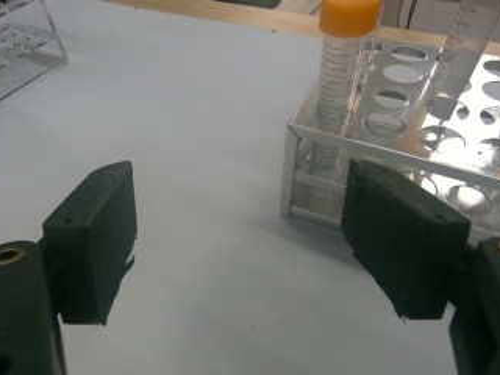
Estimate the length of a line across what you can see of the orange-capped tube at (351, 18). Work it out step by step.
True size ≈ 1.9 cm
Endpoints: (321, 18), (377, 18)
Size in the image = 377 - 321 = 56 px
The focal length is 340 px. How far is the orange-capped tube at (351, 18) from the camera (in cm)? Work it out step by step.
Distance from the camera = focal length · true size / size in the image = 340 · 1.9 / 56 = 11.5 cm
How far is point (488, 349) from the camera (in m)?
0.060
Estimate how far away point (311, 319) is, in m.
0.172
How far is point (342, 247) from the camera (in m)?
0.198
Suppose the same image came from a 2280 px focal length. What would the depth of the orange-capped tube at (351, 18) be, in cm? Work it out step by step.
Distance from the camera = focal length · true size / size in the image = 2280 · 1.9 / 56 = 77.4 cm
